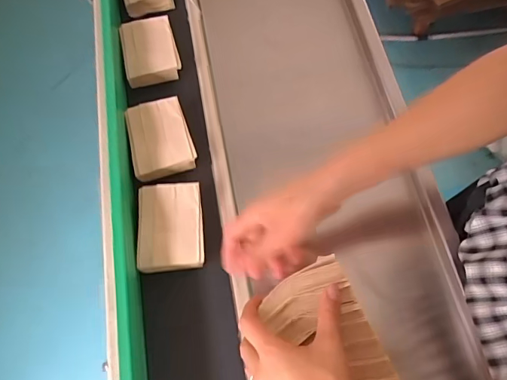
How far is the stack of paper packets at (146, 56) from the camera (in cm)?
63.4
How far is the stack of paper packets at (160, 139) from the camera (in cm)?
56.5
